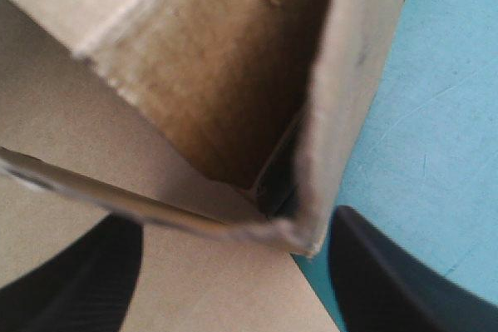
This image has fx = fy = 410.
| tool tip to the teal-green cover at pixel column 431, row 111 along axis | 11.6 cm |
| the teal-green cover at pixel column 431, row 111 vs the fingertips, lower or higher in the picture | higher |
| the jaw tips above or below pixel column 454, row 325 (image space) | above |
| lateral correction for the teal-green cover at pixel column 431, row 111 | right 11.0 cm |
